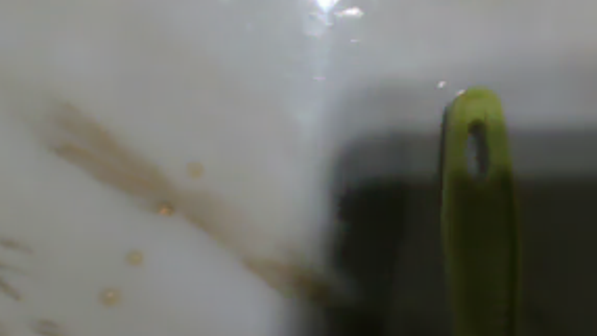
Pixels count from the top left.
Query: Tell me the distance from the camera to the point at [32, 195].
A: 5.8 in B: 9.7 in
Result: B
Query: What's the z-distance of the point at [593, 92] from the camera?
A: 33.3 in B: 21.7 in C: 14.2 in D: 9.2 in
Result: D
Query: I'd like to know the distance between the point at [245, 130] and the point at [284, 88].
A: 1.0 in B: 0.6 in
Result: B
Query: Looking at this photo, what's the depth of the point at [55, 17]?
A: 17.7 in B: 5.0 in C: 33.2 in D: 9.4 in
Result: D
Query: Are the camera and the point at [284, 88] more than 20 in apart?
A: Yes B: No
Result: B
